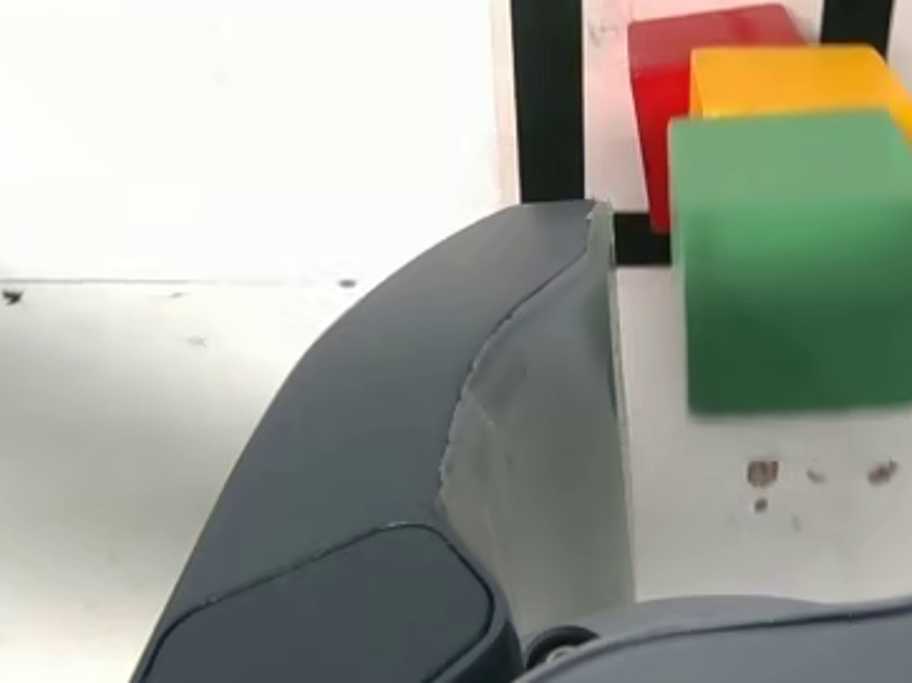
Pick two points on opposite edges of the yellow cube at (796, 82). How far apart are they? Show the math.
Actual span ≈ 4.4 cm
Opposite edges: (692, 71), (910, 96)
Span in the image = √((910 − 692)² + (96 − 71)²) = 219 px
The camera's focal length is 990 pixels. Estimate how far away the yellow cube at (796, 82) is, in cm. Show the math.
Distance from the camera = focal length × actual span ÷ span in the image = 990 × 4.4 ÷ 219 = 19.9 cm
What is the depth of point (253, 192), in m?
0.28
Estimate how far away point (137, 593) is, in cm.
35.7
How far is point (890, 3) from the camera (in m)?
0.25
